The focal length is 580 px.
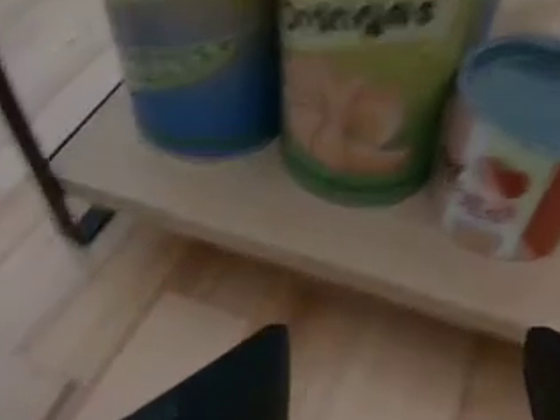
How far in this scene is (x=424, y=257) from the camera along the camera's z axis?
22.2 cm

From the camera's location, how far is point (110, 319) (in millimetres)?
252

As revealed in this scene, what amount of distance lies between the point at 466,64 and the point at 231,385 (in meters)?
0.159

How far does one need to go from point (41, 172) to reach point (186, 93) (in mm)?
69

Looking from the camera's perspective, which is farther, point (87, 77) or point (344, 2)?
point (87, 77)

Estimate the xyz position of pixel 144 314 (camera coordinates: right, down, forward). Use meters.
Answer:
(-0.057, 0.045, 0.253)

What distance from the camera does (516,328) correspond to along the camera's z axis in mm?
205

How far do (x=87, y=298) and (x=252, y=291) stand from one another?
0.070m

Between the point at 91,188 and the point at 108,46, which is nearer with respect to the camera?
the point at 91,188

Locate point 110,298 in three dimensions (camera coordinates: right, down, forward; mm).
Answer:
(-72, 39, 259)

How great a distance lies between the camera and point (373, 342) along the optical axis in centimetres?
24.3

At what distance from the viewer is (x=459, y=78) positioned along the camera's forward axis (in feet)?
0.640

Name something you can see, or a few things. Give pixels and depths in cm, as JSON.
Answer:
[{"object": "shelf", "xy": [326, 243], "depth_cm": 22.5}]

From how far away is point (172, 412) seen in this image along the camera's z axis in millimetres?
70

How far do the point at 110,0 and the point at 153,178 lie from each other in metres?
0.068

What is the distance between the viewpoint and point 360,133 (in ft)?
0.677

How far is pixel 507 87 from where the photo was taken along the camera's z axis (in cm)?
20.9

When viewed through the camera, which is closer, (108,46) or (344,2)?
(344,2)
